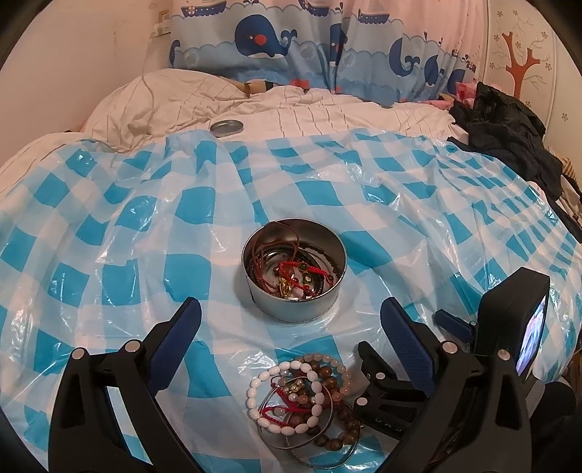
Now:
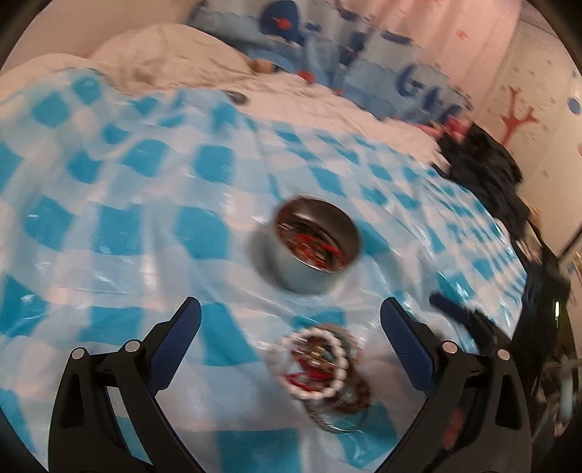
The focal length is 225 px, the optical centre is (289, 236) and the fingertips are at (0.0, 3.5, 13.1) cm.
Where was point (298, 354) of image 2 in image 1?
[277, 386]
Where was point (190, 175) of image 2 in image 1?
[174, 222]
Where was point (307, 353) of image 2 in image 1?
[287, 385]
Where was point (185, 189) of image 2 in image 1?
[170, 237]
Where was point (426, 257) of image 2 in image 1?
[437, 259]
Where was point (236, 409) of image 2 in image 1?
[211, 445]
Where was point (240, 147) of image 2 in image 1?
[222, 181]
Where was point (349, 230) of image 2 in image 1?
[337, 244]
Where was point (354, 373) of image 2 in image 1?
[342, 406]
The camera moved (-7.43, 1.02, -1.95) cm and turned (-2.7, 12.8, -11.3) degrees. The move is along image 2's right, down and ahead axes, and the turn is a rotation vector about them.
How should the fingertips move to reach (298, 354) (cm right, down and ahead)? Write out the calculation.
Match in image 1: (277, 386)
Lens distortion: too large to triangulate
Estimated depth ≈ 17.3 cm
Right of the camera ≈ 0.8 cm
Down from the camera ≈ 10.0 cm
From the fingertips = (right, down, depth) - fingertips = (0.8, 10.0, 17.3) - (0.0, 3.5, 13.1) = (0.8, 6.5, 4.2) cm
Between the fingers? no
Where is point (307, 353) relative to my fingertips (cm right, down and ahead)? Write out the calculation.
Match in image 1: (287, 385)
Lens distortion: too large to triangulate
Estimated depth ≈ 17.3 cm
Right of the camera ≈ 1.6 cm
Down from the camera ≈ 10.0 cm
From the fingertips = (right, down, depth) - fingertips = (1.6, 10.0, 17.3) - (0.0, 3.5, 13.1) = (1.6, 6.5, 4.2) cm
Between the fingers? no
